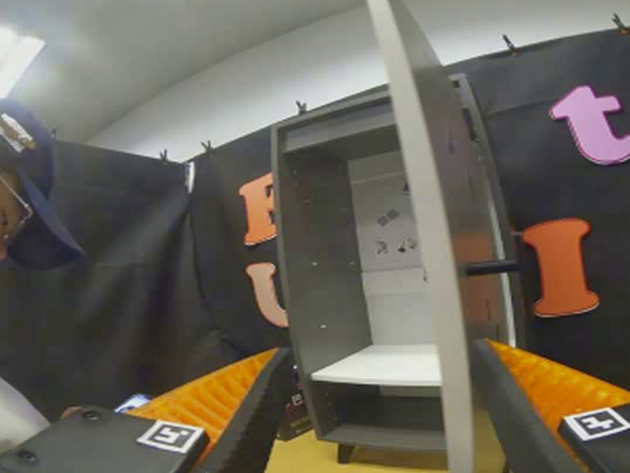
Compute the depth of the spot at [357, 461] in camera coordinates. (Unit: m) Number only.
0.688
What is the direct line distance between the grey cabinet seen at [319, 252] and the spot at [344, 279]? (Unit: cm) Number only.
10.8
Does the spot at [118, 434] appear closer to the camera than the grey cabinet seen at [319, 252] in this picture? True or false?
true
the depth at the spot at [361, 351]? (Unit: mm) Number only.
840
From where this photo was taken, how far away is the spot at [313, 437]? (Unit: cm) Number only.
81.9
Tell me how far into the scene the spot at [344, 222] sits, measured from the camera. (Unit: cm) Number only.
89.8
